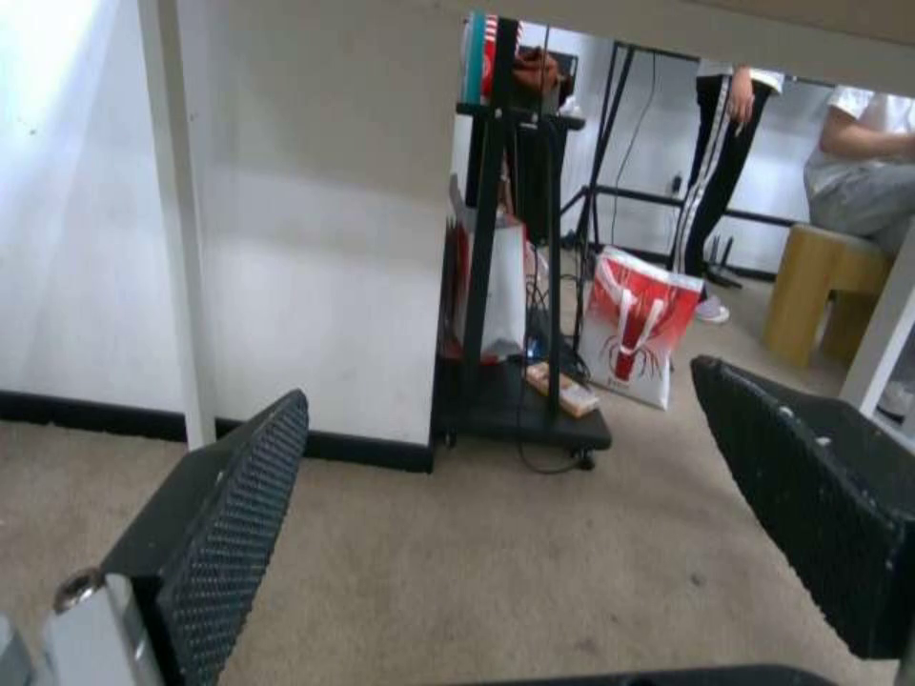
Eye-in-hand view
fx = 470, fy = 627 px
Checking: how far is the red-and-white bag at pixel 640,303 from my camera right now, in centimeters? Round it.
132 centimeters
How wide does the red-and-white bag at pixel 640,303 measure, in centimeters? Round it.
26 centimeters
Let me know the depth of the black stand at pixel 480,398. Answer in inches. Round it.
44 inches
